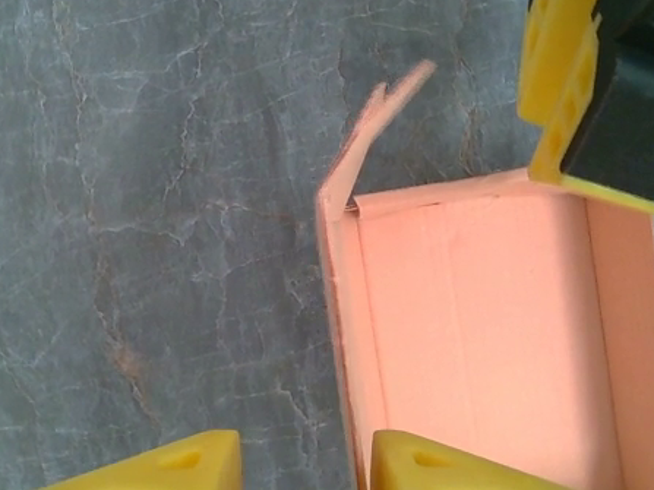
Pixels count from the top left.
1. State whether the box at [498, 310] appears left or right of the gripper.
right
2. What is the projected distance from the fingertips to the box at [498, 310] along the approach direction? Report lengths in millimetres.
approx. 148mm
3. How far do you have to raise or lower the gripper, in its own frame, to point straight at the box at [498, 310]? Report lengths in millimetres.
66mm down
